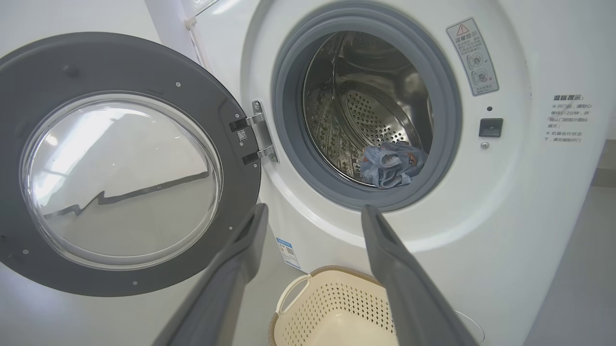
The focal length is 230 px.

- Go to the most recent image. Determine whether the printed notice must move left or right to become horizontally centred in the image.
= left
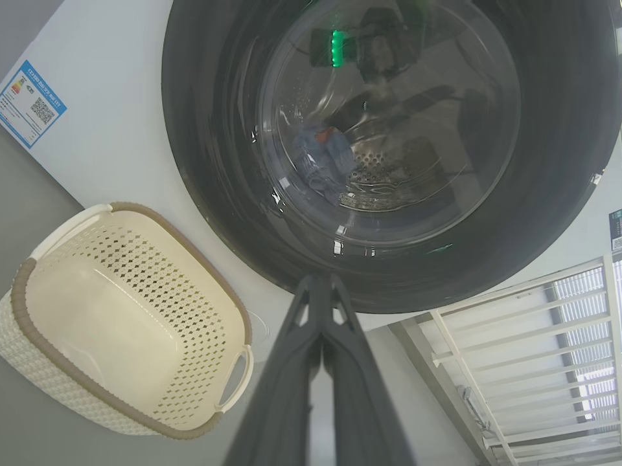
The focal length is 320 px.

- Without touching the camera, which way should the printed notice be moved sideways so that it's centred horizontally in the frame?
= right
